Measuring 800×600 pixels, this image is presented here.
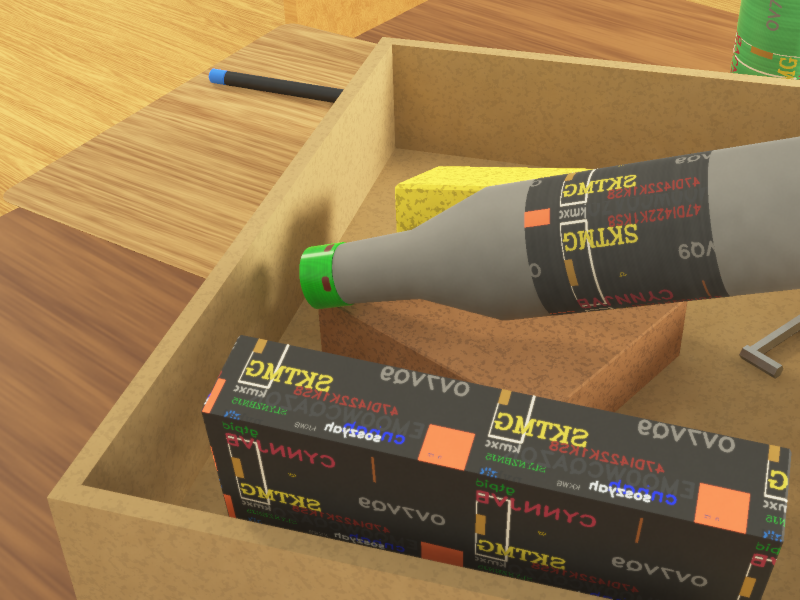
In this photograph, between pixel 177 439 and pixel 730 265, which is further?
pixel 177 439

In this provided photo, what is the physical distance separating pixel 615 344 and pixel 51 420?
0.885 ft

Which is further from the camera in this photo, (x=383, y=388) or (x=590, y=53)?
(x=590, y=53)

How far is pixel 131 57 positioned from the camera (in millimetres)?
2472

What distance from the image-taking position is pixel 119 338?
61.4cm

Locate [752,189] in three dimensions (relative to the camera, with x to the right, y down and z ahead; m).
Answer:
(0.134, -0.042, 0.448)

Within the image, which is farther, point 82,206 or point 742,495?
point 82,206

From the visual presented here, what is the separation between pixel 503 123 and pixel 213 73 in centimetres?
23.3

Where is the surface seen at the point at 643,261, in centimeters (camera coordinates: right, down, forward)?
(9.7, -1.5, 46.7)

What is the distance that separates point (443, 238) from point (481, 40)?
0.42 metres

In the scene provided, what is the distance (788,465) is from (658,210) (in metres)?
0.13

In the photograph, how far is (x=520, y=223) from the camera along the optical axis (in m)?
0.49

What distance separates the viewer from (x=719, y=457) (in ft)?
1.21

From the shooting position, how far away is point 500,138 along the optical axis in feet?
2.40

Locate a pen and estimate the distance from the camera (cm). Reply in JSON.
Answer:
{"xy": [275, 85], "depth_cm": 82.4}

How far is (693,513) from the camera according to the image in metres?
0.36

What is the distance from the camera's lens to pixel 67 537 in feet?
1.42

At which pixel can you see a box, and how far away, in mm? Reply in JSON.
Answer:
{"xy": [494, 477], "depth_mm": 368}

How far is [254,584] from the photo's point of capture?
0.41m
